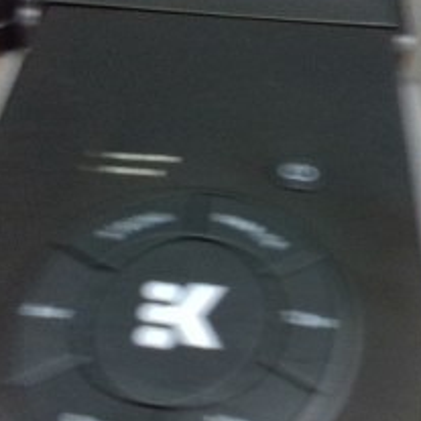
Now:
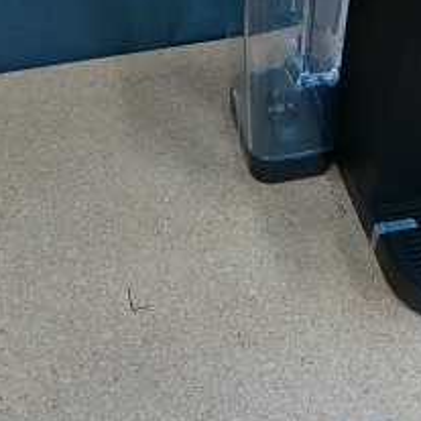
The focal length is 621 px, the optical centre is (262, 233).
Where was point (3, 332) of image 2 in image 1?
out of view
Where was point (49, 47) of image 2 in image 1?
out of view
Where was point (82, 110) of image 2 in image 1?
out of view
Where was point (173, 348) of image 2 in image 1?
out of view
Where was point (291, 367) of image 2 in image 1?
out of view
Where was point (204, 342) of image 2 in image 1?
out of view
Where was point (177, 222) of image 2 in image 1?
out of view
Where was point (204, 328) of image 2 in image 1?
out of view
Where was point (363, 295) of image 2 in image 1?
out of view
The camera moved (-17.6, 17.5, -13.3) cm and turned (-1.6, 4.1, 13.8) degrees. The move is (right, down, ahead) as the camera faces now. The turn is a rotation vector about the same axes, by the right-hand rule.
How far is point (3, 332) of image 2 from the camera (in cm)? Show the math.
Same point in image 1: out of view, so can't triangulate
Depth ≈ 46.5 cm
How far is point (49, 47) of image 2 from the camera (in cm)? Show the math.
Same point in image 1: out of view, so can't triangulate
Depth ≈ 64.3 cm
